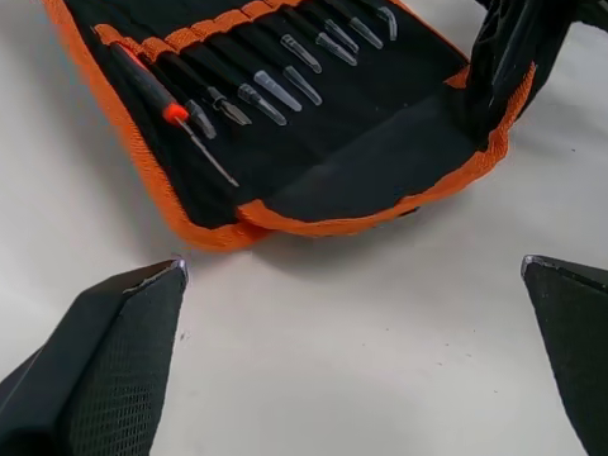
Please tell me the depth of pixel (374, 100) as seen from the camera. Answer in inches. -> 9.1
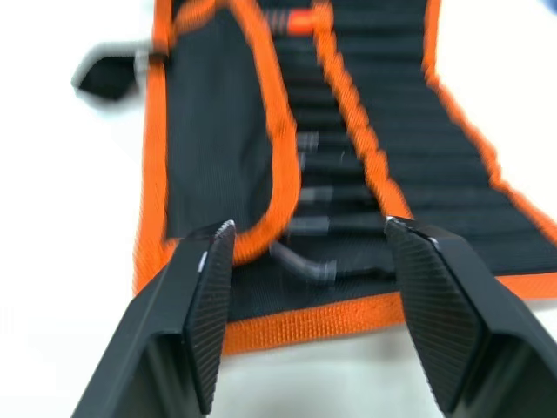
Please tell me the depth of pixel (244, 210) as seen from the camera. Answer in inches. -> 4.3
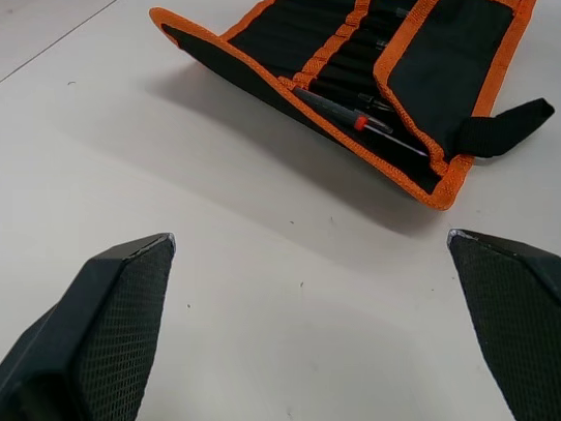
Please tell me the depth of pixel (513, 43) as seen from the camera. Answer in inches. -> 9.5
